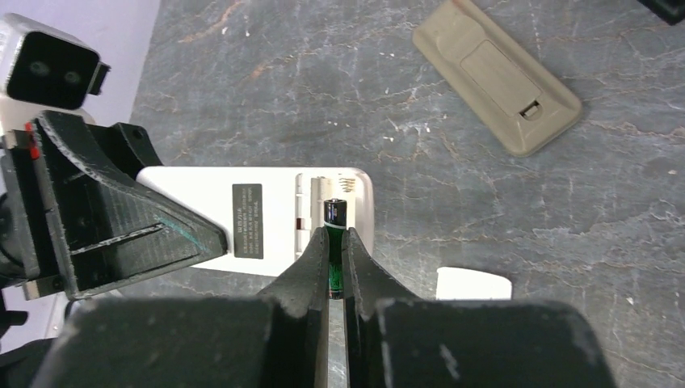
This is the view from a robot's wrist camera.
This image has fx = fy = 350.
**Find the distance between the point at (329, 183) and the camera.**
16.1 cm

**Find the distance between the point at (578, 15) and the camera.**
22.8 cm

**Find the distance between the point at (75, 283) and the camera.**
17.2 cm

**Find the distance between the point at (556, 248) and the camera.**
21.9 cm

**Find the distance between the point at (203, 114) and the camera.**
43.6 cm

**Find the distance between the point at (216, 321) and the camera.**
3.3 cm

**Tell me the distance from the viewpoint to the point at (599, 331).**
20.2 cm

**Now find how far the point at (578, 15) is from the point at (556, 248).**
15.3 cm

